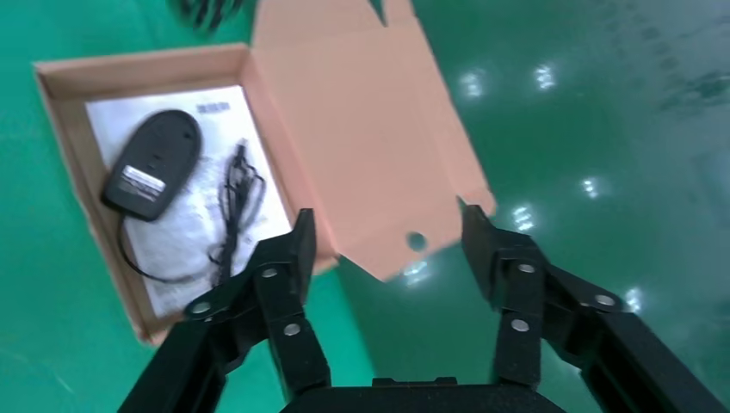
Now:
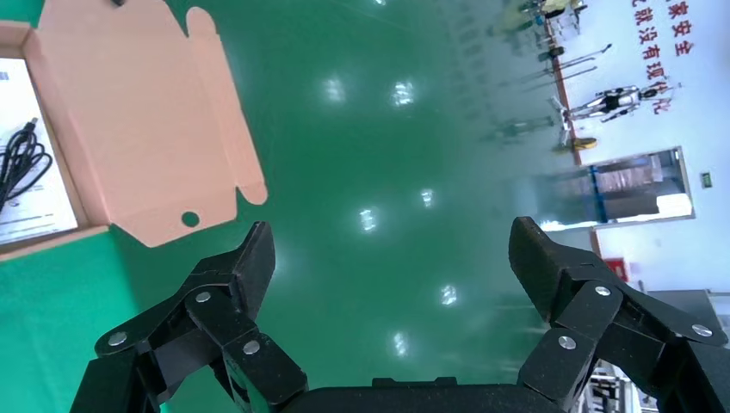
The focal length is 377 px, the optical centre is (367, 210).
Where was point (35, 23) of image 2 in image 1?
[249, 42]
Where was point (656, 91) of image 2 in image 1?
out of view
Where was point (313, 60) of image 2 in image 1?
[504, 33]
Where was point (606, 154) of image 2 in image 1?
out of view
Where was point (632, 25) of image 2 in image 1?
out of view
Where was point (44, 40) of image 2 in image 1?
[259, 58]
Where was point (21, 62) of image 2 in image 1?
[238, 89]
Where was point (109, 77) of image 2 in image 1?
[318, 85]
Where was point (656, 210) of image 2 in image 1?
out of view
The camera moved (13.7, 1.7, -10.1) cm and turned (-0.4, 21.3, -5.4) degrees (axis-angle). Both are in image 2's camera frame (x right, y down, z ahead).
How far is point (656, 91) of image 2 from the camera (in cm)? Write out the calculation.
Match in image 1: out of view, so can't triangulate
Depth ≈ 401.4 cm
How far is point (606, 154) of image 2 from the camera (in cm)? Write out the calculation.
Match in image 1: out of view, so can't triangulate
Depth ≈ 434.1 cm
